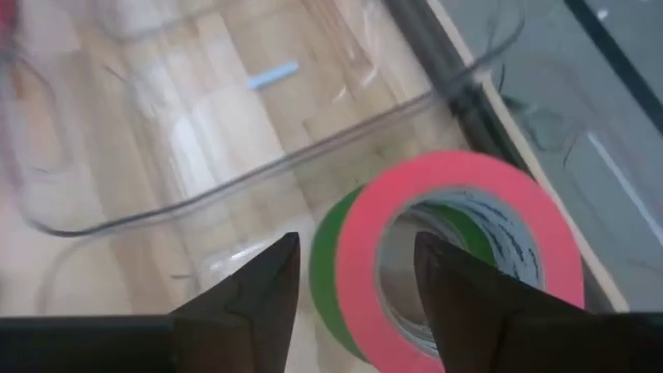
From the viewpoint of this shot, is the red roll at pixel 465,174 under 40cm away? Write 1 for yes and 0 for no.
1

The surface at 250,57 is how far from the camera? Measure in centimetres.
About 27.6cm

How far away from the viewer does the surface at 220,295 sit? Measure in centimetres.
About 6.3cm

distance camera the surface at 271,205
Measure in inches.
About 9.8in

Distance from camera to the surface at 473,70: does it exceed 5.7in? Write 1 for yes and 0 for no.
1

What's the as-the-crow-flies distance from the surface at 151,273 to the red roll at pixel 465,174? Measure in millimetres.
About 222mm

